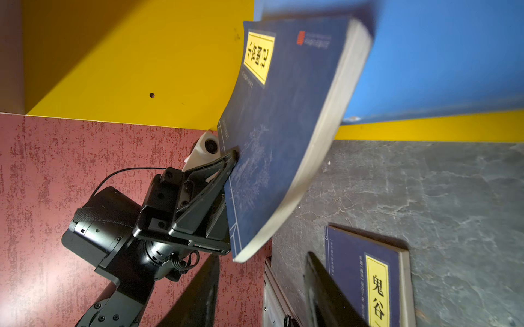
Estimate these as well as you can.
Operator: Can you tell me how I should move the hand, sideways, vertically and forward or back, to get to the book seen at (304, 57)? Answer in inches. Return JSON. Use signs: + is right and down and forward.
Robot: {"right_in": 1, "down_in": -3, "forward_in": 1}
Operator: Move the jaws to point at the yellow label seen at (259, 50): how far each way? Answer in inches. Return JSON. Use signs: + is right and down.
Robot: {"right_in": 0, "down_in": -4}
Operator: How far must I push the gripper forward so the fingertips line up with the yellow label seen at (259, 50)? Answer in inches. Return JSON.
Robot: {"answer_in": 5}
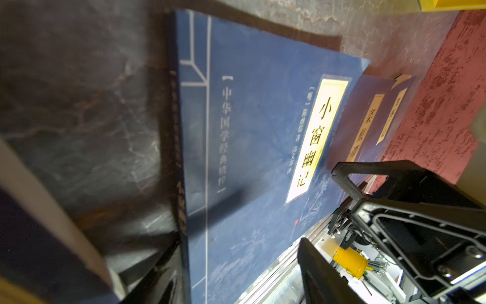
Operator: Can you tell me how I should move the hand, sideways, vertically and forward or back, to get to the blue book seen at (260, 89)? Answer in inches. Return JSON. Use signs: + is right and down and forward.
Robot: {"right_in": 0, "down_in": -3, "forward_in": 1}
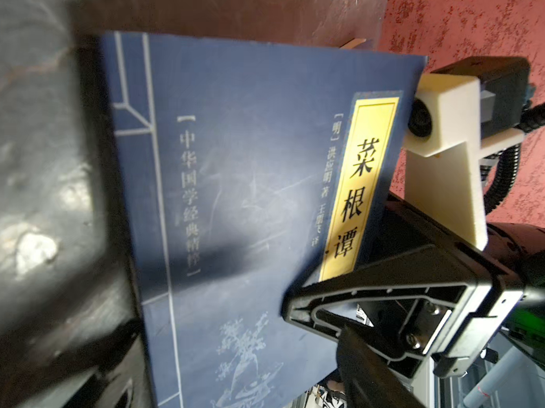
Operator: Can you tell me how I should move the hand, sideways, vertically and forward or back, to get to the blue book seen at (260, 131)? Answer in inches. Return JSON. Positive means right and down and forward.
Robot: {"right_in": 0, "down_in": -3, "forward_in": 1}
